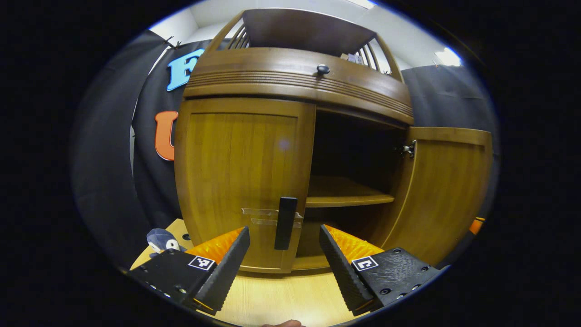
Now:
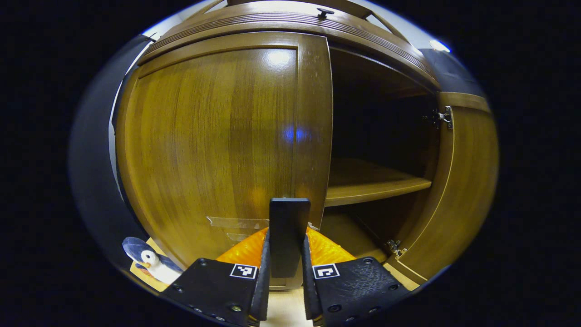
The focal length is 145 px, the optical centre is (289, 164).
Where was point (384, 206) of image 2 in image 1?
[362, 215]
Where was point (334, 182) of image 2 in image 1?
[315, 194]
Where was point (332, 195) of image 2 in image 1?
[310, 199]
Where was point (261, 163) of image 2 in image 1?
[275, 181]
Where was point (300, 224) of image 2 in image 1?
[292, 211]
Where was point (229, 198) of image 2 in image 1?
[256, 198]
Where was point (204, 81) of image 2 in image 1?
[245, 134]
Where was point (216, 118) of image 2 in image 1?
[253, 157]
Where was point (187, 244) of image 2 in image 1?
[216, 229]
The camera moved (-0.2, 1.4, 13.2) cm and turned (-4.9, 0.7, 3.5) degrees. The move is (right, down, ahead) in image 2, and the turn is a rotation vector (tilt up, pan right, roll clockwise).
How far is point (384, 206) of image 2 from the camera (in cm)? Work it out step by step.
In image 1: (362, 215)
Lens distortion: too large to triangulate
Depth by eye ≈ 33.3 cm
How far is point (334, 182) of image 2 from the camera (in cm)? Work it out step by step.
In image 1: (315, 194)
Lens distortion: small
With the camera's turn undone = (315, 194) rotated by (4.9, -0.7, -3.5) degrees = (314, 180)
Disparity in x = 314 - 334 = -20 px
Pixels from centre = 314 - 289 = 25 px
Depth = (focal length × move right - pixels from centre × move ahead) / disparity = (145 × (-0.2) - 25 × 13.2) / (-20) = (-29 - 330) / (-20) = -359 / (-20) = 17.9 cm
